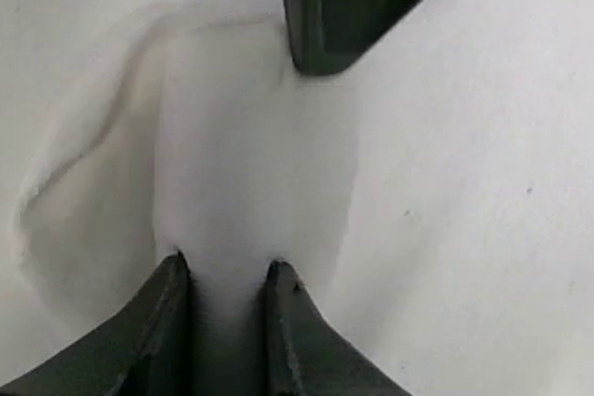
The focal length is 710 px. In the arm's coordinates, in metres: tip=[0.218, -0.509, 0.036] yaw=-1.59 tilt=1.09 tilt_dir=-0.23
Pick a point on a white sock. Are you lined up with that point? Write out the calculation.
White sock: at (227, 142)
Where the gripper would land if it went straight down: (232, 276)
Error right in the image ≈ -0.005 m
Error up in the image ≈ 0.026 m
Image right, in the arm's axes = (cos(yaw), sin(yaw)) = (cos(-1.59), sin(-1.59)) = (-0.019, -1.000)
Image up, in the arm's axes = (-sin(yaw), cos(yaw)) = (1.000, -0.019)
Move = error right × image right + error up × image up = -0.005 × (-0.019, -1.000) + 0.026 × (1.000, -0.019) = (0.026, 0.005) m
Target = tip + move = (0.218, -0.509) + (0.026, 0.005) = (0.244, -0.504) m
Length of the move = √(0.026² + 0.005²) = 0.026 m
Lined up (within 0.02 m)? 0.026 ≥ 0.02, so no
